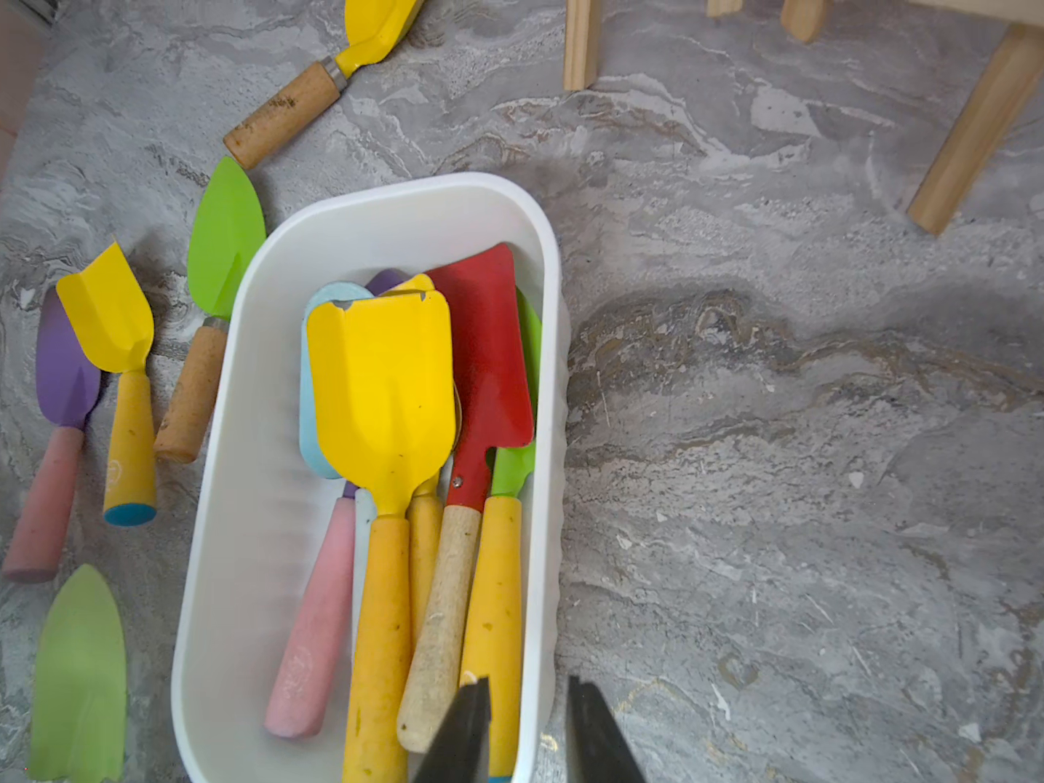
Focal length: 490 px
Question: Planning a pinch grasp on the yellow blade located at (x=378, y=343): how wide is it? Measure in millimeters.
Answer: Roughly 66 mm

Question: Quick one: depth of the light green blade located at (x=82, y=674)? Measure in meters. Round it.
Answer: Roughly 0.23 m

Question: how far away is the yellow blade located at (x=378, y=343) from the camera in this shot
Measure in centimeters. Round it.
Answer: Roughly 24 cm

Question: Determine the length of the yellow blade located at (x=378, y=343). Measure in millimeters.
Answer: Roughly 98 mm

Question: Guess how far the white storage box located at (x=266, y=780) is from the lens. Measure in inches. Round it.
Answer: Roughly 7 in

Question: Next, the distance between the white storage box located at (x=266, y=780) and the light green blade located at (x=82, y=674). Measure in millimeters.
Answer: Roughly 118 mm

